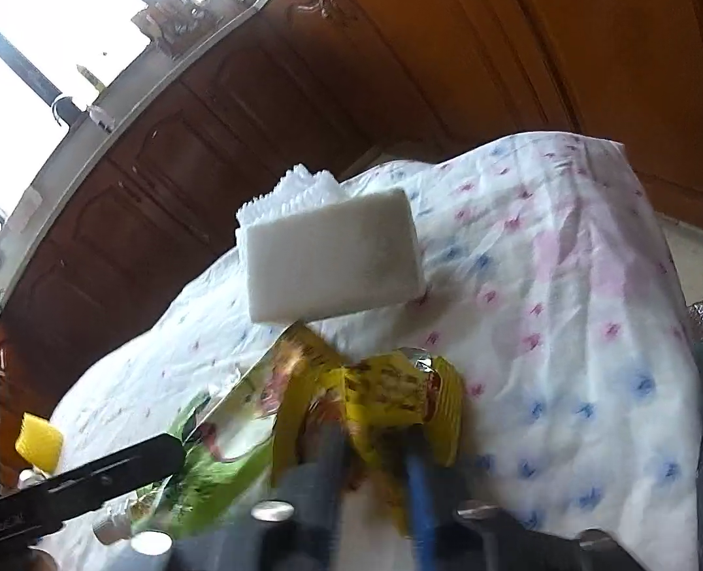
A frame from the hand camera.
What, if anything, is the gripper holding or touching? The gripper's fingers appear to be on a crumpled yellow wrapper.
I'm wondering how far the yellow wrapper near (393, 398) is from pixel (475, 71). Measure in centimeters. Around 79.0 cm, point to point.
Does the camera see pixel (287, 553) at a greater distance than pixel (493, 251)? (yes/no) No
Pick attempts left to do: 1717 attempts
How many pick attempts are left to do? There are 1717 pick attempts left to do.
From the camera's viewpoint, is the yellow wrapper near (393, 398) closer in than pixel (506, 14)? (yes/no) Yes
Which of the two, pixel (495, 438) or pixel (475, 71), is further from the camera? My answer is pixel (475, 71).
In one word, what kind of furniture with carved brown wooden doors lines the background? Cabinets
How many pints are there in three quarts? Six pints
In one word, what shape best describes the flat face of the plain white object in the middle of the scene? Rectangle
